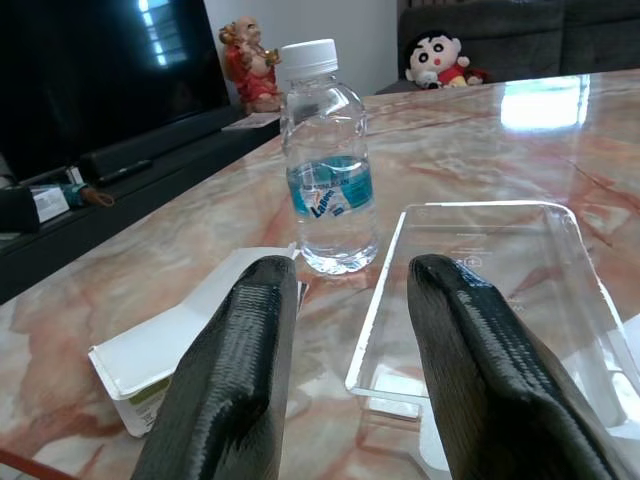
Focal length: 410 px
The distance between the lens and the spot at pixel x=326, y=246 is 25.9cm.
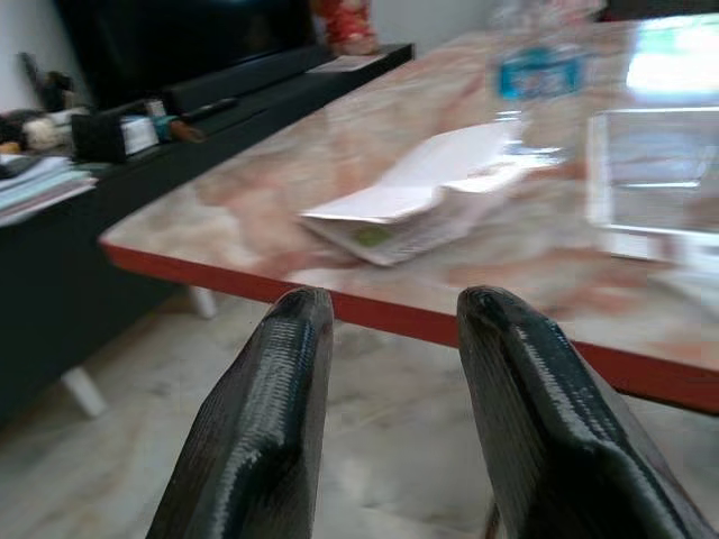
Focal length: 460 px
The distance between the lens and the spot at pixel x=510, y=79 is 27.6cm.
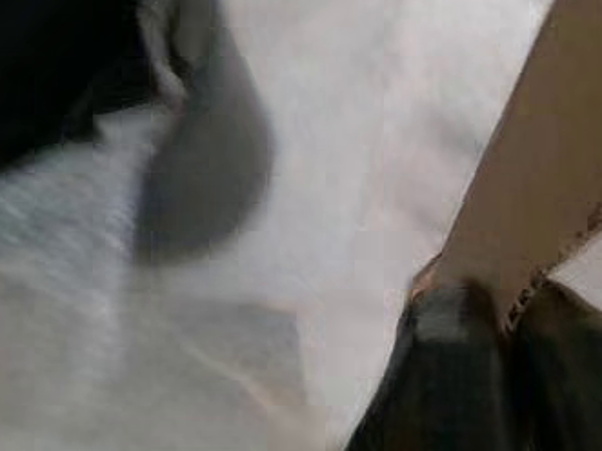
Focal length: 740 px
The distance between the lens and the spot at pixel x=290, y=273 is 70.2cm.
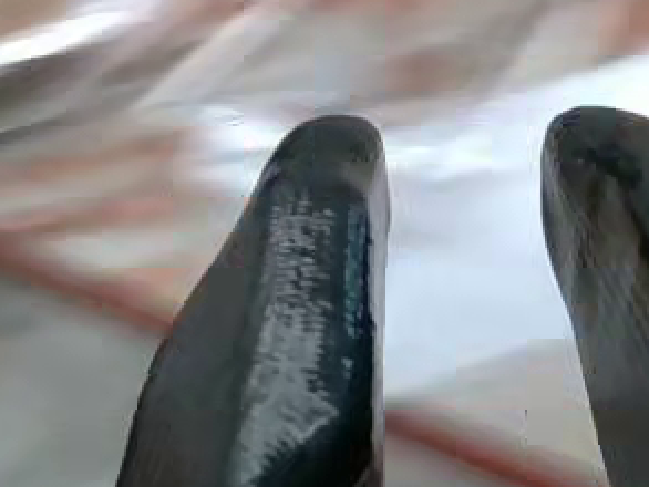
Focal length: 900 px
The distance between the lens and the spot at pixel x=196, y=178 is 26.6cm.
